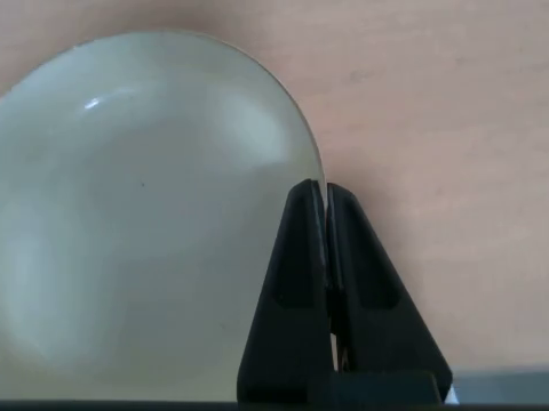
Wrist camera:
- is the camera less than 10 inches away from the plate at 125,217
- yep
- distance from camera to the point at 21,297? No need to be exact. Reply in plain English.
- The point at 21,297 lies at roughly 6 inches from the camera.
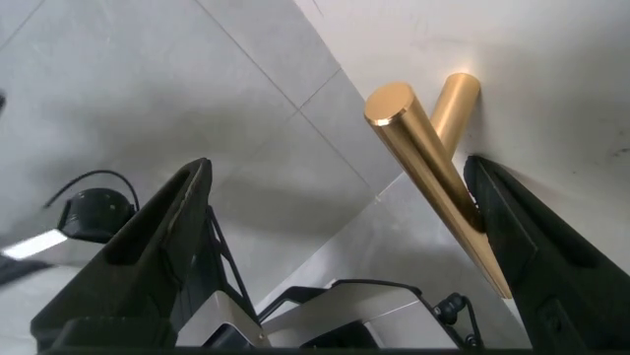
- is the camera less than 10 inches away from the point at 336,333
- nope
- distance from camera to the point at 491,325? No need to be exact. Reply in plain English.
- The point at 491,325 lies at roughly 24 inches from the camera.
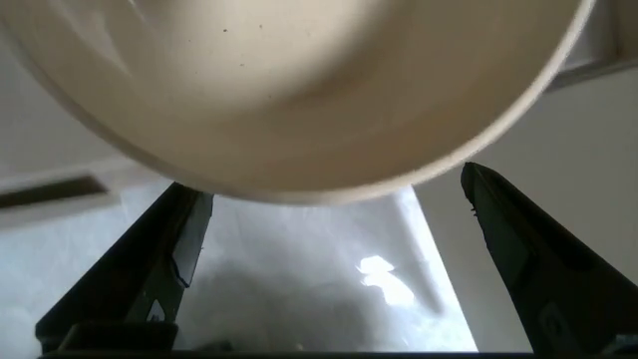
- is the camera less than 30 inches away from the point at 337,222
- yep
- distance from camera to the point at 404,229? No need to be exact. Reply in plain English.
- The point at 404,229 lies at roughly 22 inches from the camera.
